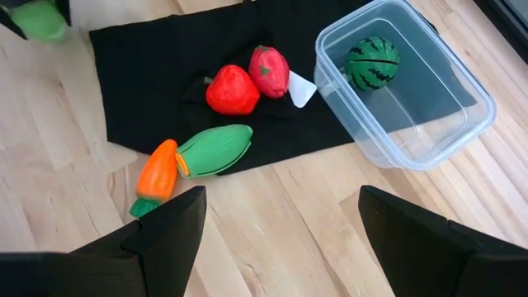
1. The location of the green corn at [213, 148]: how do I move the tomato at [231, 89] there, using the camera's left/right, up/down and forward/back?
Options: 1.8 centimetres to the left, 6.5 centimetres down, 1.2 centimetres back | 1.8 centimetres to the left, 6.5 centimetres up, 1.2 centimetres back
1.8 centimetres to the left, 6.5 centimetres down, 1.2 centimetres back
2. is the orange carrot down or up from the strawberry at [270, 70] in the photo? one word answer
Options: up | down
down
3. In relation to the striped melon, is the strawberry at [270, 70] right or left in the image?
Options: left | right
left
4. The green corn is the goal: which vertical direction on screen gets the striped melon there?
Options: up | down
down
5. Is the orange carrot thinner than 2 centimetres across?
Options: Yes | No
No
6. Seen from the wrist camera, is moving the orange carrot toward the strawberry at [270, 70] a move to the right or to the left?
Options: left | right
right
